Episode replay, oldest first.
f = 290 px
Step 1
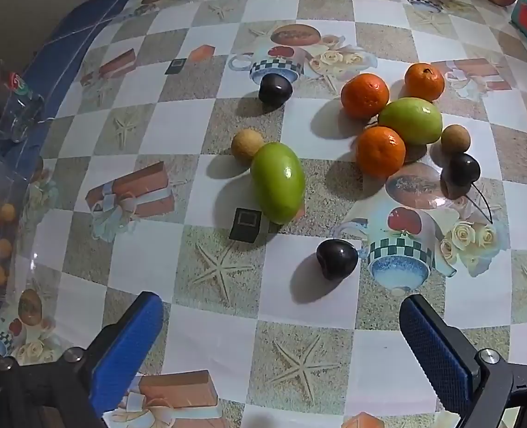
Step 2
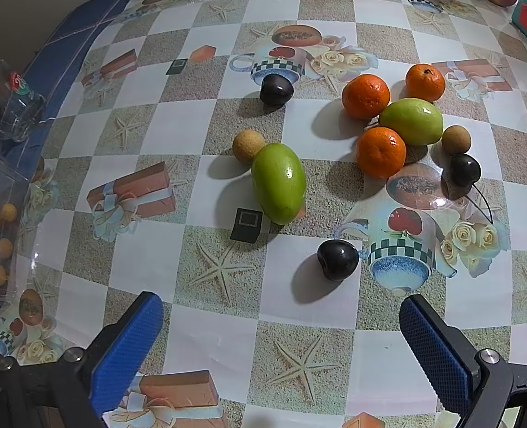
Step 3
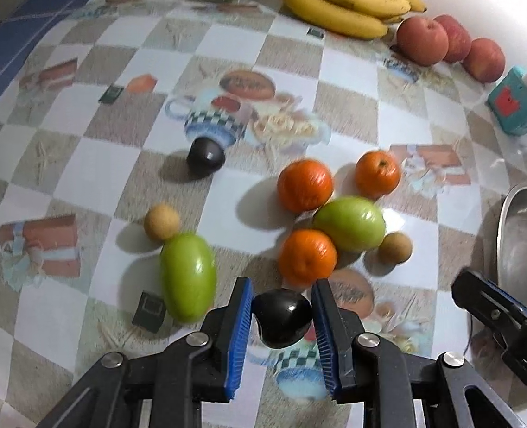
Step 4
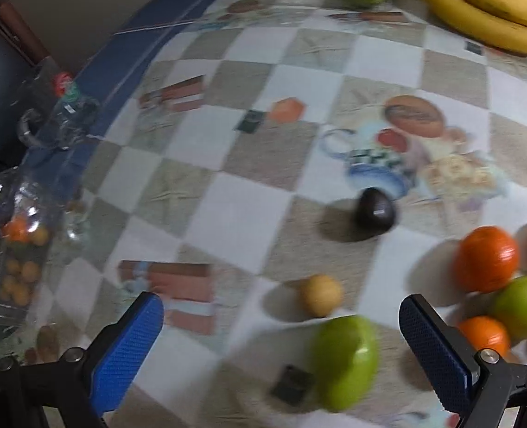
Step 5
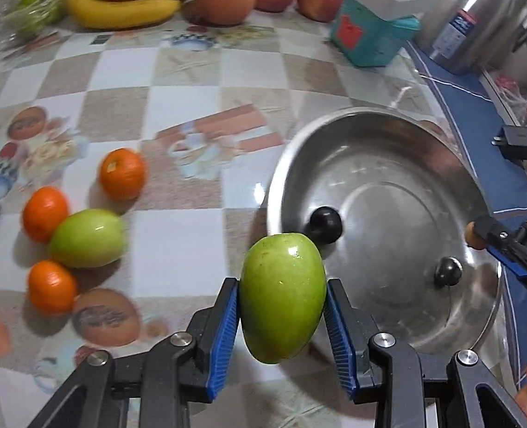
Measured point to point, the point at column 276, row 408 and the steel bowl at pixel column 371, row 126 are 9.6 inches apart.
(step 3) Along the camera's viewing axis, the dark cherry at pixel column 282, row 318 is 4.4 inches out.
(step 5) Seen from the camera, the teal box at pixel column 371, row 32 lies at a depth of 10.1 inches.
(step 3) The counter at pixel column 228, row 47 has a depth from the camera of 10.5 inches.
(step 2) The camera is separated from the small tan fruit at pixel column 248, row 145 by 8.1 inches.
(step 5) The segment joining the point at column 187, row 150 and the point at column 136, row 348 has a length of 6.0 inches.
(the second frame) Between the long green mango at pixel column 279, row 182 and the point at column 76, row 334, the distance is 8.9 inches.
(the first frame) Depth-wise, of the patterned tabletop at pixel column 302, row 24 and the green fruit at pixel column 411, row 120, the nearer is the green fruit.
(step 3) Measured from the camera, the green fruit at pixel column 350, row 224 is 7.0 inches away.
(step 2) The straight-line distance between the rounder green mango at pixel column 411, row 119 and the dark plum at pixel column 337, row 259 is 4.5 inches.
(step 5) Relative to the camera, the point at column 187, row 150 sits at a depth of 8.5 inches.
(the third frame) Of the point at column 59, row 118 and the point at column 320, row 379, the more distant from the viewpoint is the point at column 59, row 118.
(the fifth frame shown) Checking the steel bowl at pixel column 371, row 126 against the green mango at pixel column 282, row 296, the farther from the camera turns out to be the steel bowl.
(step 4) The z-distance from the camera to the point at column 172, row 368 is 6.9 inches.
